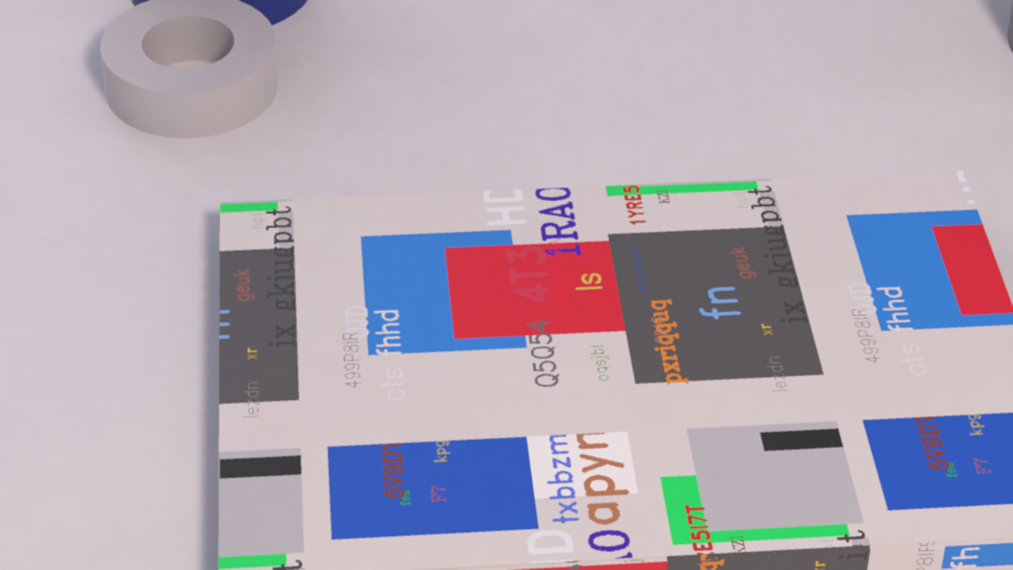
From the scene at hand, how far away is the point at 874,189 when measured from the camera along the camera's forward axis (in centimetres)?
81.0

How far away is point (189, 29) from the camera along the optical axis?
34.60 inches

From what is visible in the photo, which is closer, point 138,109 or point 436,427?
point 436,427

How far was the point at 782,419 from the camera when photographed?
726 millimetres

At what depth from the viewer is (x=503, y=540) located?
687 millimetres

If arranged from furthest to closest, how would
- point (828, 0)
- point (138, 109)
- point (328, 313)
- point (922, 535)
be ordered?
point (828, 0), point (138, 109), point (328, 313), point (922, 535)

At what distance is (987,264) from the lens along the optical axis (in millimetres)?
782

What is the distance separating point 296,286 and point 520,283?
0.227 ft

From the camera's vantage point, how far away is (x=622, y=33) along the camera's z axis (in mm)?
904

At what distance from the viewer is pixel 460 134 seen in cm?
85.6

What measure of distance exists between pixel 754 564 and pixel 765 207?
0.505 ft

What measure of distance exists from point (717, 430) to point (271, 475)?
0.129 m

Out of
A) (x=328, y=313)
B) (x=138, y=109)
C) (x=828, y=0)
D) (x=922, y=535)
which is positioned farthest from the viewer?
(x=828, y=0)

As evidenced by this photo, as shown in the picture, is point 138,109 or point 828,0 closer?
point 138,109

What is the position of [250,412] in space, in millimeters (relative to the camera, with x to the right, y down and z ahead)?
(-75, 37, 725)

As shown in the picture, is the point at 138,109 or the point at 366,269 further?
the point at 138,109

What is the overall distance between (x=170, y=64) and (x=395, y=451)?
0.756 feet

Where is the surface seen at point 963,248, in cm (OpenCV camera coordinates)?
(14.5, -1.1, 78.7)

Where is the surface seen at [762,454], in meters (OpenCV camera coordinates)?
(0.074, 0.049, 0.715)

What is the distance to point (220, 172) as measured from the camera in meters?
0.838

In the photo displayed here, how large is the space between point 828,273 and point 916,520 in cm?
10.8

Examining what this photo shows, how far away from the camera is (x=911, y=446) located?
718 millimetres

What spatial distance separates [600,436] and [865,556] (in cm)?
8.4
